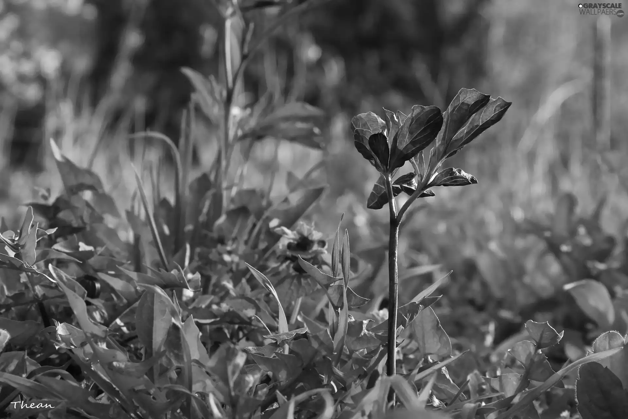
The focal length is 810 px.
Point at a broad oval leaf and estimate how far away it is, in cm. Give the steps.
Position in the image: (291, 125)
Endpoints: (240, 136), (323, 122)
Size in pixels = √((323 - 240)² + (136 - 122)²) = 84 px
Actual size ≈ 6.0 cm
Depth = focal length × actual size / size in pixels = 810 × 6.0 / 84 = 57.9 cm
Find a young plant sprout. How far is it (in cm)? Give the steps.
Position in the image: (424, 174)
Endpoints: (389, 375), (464, 88)
Size in pixels = √((464 - 389)² + (375 - 88)²) = 297 px
Actual size ≈ 14.0 cm
Depth = focal length × actual size / size in pixels = 810 × 14.0 / 297 = 38.2 cm
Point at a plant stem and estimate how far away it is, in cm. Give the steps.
Position in the image: (392, 282)
Endpoints: (392, 178), (392, 401)
Size in pixels = 401 - 178 = 223 px
Actual size ≈ 10.5 cm
Depth = focal length × actual size / size in pixels = 810 × 10.5 / 223 = 38.1 cm
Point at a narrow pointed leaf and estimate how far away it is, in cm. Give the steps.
Position in the image: (459, 116)
Endpoints: (437, 156), (476, 90)
Size in pixels = √((476 - 437)² + (156 - 90)²) = 77 px
Actual size ≈ 3.6 cm
Depth = focal length × actual size / size in pixels = 810 × 3.6 / 77 = 37.9 cm
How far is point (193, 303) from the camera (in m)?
0.463
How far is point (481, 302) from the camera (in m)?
0.677
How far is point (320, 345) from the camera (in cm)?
40.5
